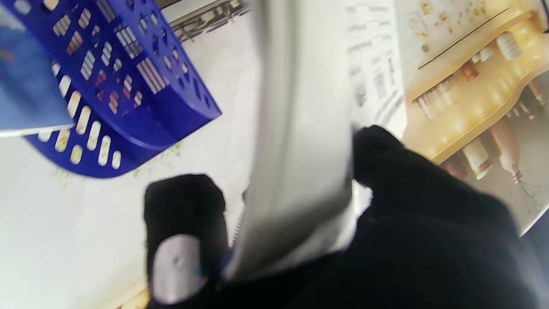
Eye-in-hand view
Is the spot at pixel (40, 275) more distant from the camera than 91 cm?
A. No
B. Yes
A. No
Is the spot at pixel (68, 274) more distant from the camera than 29 cm?
A. No
B. Yes
B. Yes
Is the spot at pixel (501, 78) more distant from the camera than 100 cm?
A. Yes
B. No
B. No
Is the spot at pixel (50, 244) more distant from the camera than 20 cm?
A. Yes
B. No
A. Yes
Is the spot at pixel (166, 25) more distant from the camera than 20 cm?
A. No
B. Yes
B. Yes
Is the spot at pixel (289, 82) more distant from the camera than 10 cm?
A. No
B. Yes
A. No
